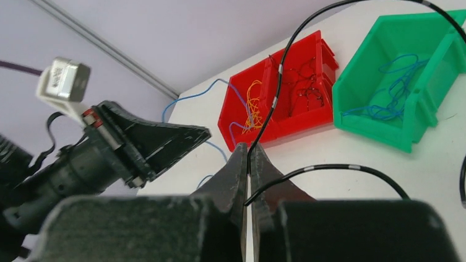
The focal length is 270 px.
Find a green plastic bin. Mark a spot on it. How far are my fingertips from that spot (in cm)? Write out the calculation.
Where the fingertips would meet: pixel (249, 147), depth ≈ 14.9 cm
Green plastic bin: pixel (419, 34), depth ≈ 38.2 cm
Forward = object depth - fingertip depth = 38.2 - 14.9 = 23.3 cm
Right of the fingertips ≈ 24.4 cm
Down from the fingertips ≈ -13.5 cm
Distance = sqrt(forward^2 + right^2 + down^2) = sqrt(23.3^2 + 24.4^2 + (-13.5)^2) = 36.3 cm
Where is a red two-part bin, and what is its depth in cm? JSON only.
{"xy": [301, 88], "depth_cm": 56.2}
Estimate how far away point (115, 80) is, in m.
0.914
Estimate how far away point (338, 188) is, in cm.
39.0
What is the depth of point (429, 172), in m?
0.324
